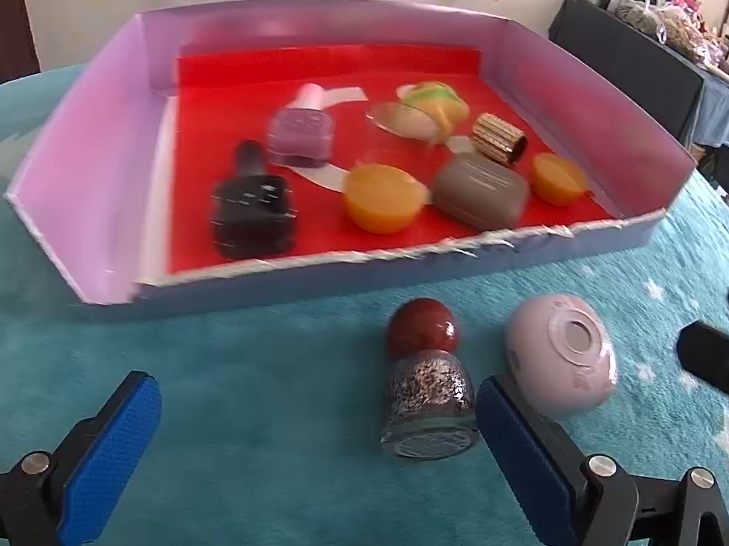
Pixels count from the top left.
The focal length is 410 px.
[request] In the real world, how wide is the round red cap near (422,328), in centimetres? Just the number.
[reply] 2.6
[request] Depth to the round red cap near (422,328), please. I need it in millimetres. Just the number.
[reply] 137
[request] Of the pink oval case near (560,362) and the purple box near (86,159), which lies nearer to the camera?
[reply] pink oval case
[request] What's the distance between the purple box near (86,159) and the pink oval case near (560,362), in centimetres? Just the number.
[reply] 20.6
